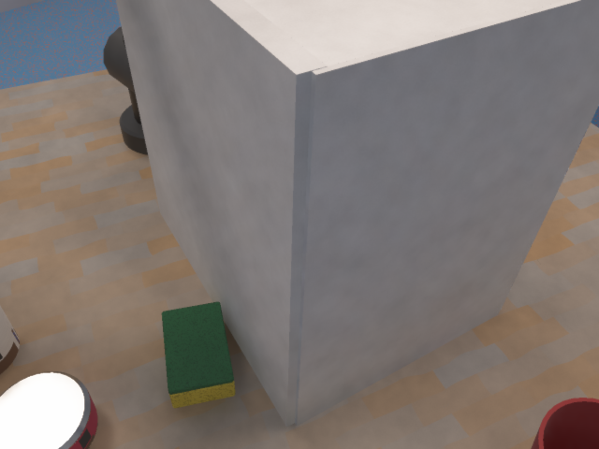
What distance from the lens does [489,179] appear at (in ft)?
1.245

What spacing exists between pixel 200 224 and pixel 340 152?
0.816 feet

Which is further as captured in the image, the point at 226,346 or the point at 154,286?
the point at 154,286

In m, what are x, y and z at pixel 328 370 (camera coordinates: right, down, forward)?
(0.023, 0.119, 0.439)

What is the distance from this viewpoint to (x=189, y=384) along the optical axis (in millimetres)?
468

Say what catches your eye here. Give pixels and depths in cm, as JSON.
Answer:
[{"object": "sponge", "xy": [197, 354], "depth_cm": 49.0}]

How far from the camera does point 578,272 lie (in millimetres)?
618

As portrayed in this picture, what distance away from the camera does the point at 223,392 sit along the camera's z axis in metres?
0.485

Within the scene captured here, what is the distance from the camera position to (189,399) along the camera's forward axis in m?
0.480

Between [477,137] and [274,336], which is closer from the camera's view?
[477,137]

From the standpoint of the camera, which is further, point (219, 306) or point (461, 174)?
point (219, 306)

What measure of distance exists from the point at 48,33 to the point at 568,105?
272.4 cm

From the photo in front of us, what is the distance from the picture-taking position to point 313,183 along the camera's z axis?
28.3 centimetres

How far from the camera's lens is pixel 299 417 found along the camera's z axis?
46.8 centimetres

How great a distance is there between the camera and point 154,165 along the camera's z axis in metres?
0.592

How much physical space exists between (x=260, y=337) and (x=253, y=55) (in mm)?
253

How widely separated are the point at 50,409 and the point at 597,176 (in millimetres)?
719

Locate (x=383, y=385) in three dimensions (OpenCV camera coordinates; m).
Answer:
(0.079, 0.152, 0.509)
